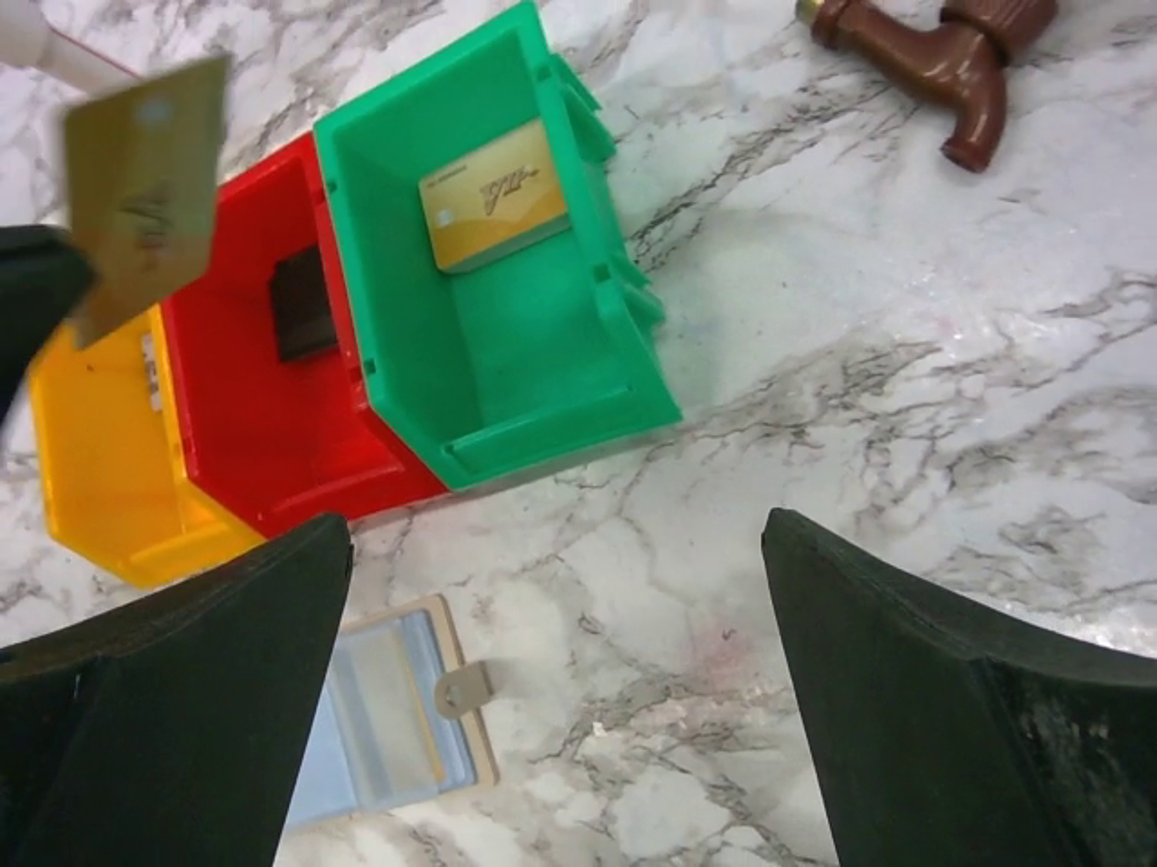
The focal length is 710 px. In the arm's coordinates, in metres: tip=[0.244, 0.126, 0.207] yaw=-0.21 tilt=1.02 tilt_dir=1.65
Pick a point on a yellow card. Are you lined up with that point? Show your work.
Yellow card: at (141, 145)
Where the gripper would land if it went straight down: (749, 511)
Offset right in the image ≈ -0.088 m
Offset up in the image ≈ 0.089 m
Image right, in the arm's axes = (cos(yaw), sin(yaw)) = (cos(-0.21), sin(-0.21)) = (0.978, -0.208)
Image up, in the arm's axes = (-sin(yaw), cos(yaw)) = (0.208, 0.978)
Move = offset right × image right + offset up × image up = -0.088 × (0.978, -0.208) + 0.089 × (0.208, 0.978) = (-0.068, 0.105) m
Target = tip + move = (0.244, 0.126) + (-0.068, 0.105) = (0.176, 0.231) m
Distance to move = √((-0.068)² + 0.105²) = 0.125 m
Lined up (within 0.02 m)? 0.125 ≥ 0.02, so no
